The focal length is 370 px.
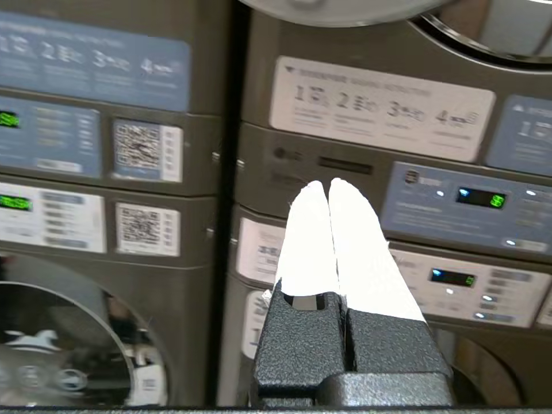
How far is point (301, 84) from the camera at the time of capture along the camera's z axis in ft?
1.629

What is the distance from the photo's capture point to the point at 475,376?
65.7 cm

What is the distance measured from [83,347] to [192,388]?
23.1cm

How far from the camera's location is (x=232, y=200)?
65.7 cm

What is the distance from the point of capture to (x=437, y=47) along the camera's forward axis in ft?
1.474

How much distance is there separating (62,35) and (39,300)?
47.1 cm

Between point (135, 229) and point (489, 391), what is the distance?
0.698m

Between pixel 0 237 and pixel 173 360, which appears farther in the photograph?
pixel 173 360

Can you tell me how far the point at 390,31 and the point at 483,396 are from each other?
2.165ft

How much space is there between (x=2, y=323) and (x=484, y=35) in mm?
933

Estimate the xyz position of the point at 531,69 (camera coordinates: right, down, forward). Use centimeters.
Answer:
(31.6, -17.1, 44.4)

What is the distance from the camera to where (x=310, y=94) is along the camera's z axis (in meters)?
0.498

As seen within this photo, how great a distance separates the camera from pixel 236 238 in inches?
24.59

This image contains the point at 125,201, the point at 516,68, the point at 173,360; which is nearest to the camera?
the point at 516,68

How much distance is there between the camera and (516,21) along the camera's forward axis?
1.400 feet

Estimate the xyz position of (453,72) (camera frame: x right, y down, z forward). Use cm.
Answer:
(22.2, -16.9, 45.6)

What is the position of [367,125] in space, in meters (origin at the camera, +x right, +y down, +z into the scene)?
(0.122, -0.110, 0.497)

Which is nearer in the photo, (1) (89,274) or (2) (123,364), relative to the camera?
(1) (89,274)

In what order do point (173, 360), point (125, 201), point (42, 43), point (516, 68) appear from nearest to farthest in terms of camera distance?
point (516, 68), point (42, 43), point (125, 201), point (173, 360)

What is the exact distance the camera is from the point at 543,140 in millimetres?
474

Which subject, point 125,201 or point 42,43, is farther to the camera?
point 125,201

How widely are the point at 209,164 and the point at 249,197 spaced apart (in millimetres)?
85

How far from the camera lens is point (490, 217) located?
52.2 centimetres
